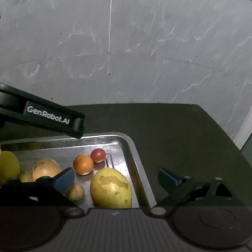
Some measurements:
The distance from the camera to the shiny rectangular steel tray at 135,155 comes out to 0.239 metres.
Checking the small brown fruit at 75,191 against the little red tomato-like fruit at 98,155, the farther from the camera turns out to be the little red tomato-like fruit.
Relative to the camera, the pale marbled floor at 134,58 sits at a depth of 0.334 metres.
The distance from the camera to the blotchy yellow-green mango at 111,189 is 0.147 metres.
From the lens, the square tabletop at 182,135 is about 0.318 metres away.
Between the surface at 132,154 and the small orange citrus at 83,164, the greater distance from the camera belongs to the surface at 132,154.
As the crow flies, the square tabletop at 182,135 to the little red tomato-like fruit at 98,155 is 0.206 metres.
